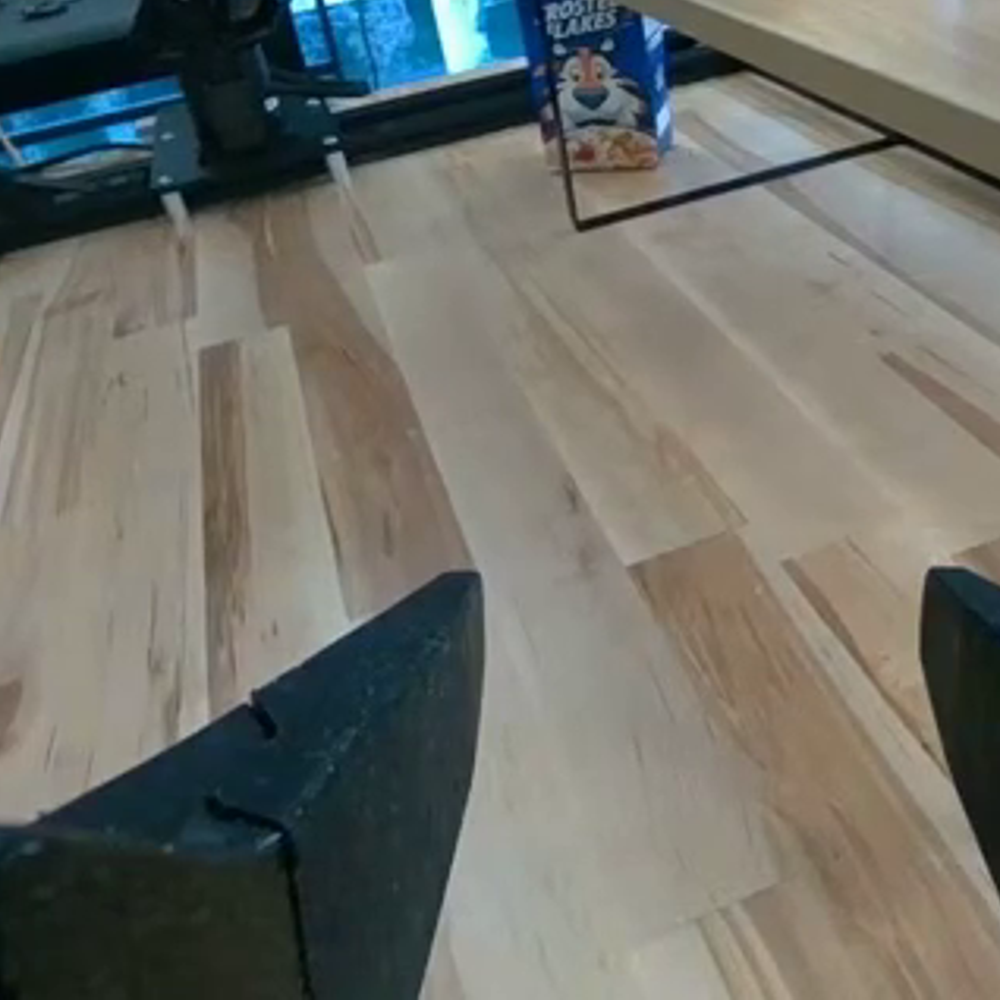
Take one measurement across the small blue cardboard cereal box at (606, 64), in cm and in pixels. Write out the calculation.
Physical size ≈ 8.0 cm
Edges: (529, 73), (664, 59)
Size in the image = √((664 − 529)² + (73 − 59)²) = 136 px
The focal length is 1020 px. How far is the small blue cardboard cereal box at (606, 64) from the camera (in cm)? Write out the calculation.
Depth = focal length × physical size / size in the image = 1020 × 8.0 / 136 = 60.0 cm
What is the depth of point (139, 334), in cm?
52.3
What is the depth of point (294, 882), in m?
0.060
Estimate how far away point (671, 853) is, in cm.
24.3
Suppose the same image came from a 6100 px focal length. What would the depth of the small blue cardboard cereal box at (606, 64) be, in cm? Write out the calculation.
Depth = focal length × physical size / size in the image = 6100 × 8.0 / 136 = 358.8 cm
